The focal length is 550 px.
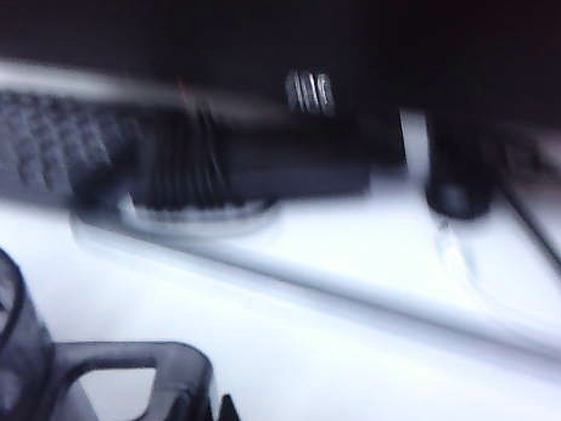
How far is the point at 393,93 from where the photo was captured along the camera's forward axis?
0.249 meters

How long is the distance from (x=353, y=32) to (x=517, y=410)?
16.8 cm

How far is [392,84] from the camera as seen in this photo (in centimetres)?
24.7

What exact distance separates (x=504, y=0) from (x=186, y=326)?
195mm

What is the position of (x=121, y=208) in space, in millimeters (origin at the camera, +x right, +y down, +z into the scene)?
(-99, -1, 339)

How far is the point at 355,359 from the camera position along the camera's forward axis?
0.814ft

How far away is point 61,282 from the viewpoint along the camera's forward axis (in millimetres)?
295

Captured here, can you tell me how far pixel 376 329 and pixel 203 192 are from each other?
0.131 meters

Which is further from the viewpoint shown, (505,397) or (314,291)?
(314,291)

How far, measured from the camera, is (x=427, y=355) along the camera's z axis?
0.249 meters

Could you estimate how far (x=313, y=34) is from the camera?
248 millimetres

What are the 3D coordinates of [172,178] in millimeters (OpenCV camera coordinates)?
(-65, -19, 328)

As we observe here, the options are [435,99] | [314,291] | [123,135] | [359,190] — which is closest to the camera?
[435,99]

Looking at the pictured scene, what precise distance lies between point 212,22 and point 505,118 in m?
0.141

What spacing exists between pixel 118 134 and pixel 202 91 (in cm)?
10.5

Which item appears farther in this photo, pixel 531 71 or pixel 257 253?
pixel 257 253

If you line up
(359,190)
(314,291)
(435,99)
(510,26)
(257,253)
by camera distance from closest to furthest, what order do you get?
(510,26), (435,99), (314,291), (257,253), (359,190)

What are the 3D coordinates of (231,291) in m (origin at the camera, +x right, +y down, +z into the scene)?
(-0.025, 0.042, 0.285)

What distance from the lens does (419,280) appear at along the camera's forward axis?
0.287 metres

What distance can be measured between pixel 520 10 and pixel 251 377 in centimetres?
18.2

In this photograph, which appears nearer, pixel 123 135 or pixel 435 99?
pixel 435 99

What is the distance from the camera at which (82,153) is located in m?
0.349

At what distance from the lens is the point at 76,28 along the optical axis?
0.302m
